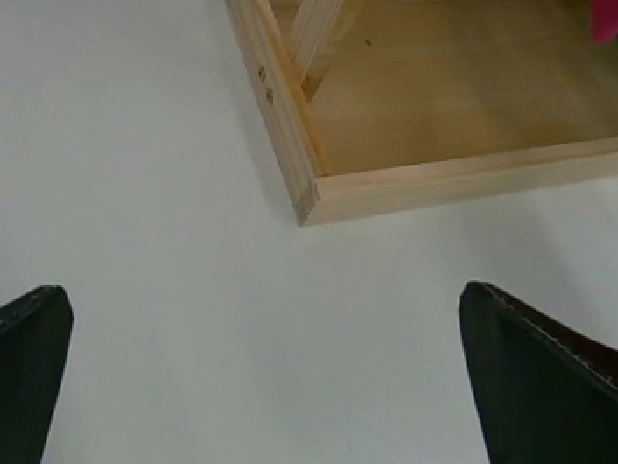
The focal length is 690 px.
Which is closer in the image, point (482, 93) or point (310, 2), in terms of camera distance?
point (310, 2)

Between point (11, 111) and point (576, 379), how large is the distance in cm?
50.2

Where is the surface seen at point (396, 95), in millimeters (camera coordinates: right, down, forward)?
(79, -125, 628)

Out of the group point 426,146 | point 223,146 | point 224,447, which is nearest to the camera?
point 224,447

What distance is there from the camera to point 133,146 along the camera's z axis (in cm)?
52.6

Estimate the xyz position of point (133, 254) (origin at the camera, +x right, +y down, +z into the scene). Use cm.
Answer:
(-12.6, 1.6, 48.6)

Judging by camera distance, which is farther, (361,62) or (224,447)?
(361,62)

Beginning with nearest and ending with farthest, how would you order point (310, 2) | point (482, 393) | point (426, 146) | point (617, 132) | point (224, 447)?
point (482, 393)
point (224, 447)
point (310, 2)
point (426, 146)
point (617, 132)

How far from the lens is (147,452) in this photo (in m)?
0.43

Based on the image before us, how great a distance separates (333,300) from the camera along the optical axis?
20.44 inches

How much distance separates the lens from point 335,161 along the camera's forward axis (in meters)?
0.57

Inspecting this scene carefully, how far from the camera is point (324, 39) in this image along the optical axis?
49.1cm

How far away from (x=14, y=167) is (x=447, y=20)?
1.451 ft

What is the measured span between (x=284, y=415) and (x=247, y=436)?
3.0cm

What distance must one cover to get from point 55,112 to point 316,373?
281 mm

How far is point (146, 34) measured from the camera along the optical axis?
578 millimetres

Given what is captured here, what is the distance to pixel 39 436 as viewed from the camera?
0.13 meters

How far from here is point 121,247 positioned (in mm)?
486

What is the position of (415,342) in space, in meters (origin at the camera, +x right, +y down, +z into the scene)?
(0.080, 0.083, 0.524)

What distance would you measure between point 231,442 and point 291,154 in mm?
218

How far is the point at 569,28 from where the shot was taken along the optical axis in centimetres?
74.6

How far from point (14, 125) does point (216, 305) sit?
0.21 meters

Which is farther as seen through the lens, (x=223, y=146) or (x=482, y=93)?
(x=482, y=93)
